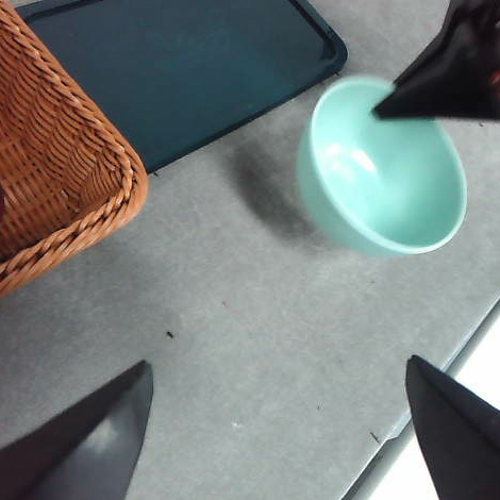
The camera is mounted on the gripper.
For alignment with the wicker basket at [73, 178], the direction of travel is left.
The gripper's remaining advance to be level with the wicker basket at [73, 178] is 20.5 centimeters.
